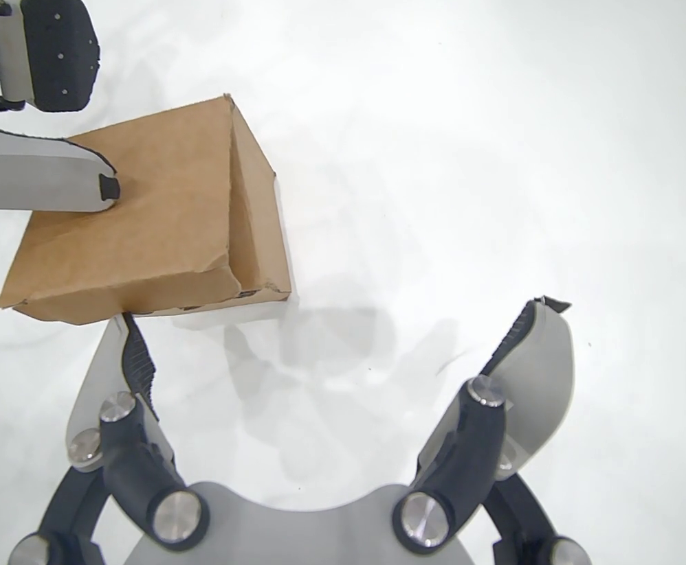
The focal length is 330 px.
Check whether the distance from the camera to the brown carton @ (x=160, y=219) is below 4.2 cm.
No.
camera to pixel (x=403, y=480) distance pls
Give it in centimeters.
20.0 cm.
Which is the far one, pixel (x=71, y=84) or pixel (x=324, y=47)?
Pixel (x=324, y=47).
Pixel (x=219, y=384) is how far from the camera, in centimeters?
20.2 cm.
